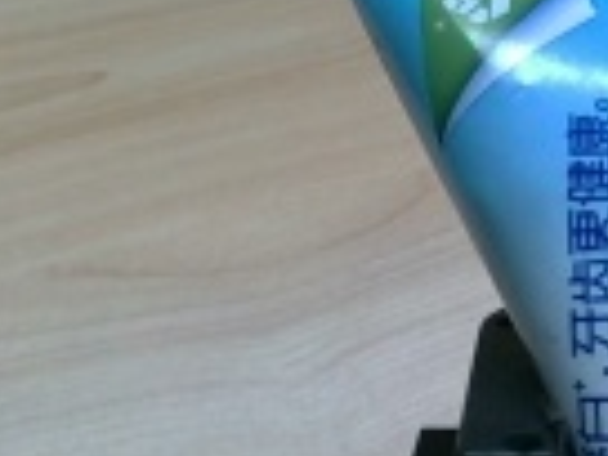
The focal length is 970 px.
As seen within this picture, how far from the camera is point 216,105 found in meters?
0.285

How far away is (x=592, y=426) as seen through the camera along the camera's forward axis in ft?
0.254

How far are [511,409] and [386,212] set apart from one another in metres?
0.181

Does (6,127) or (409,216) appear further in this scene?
(6,127)

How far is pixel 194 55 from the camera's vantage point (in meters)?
0.294

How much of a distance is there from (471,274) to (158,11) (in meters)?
0.122

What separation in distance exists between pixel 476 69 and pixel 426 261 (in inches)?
7.06

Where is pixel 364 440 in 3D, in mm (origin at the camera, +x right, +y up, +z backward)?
(14, -50, -230)

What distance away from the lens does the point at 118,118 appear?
0.285 meters

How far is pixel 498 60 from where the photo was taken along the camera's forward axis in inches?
2.98

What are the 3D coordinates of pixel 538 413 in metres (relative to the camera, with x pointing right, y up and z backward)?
(0.020, -0.016, -0.081)

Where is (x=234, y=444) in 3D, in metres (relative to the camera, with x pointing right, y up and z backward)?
(-0.015, -0.051, -0.233)

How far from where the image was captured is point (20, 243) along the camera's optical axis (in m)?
0.267

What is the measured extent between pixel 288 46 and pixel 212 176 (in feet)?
0.158

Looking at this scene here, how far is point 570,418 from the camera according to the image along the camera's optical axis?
3.11 inches

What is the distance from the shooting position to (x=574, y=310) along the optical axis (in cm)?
7.7

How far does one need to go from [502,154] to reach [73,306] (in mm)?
194

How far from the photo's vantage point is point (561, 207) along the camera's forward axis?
76 mm

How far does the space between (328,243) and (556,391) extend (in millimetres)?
180
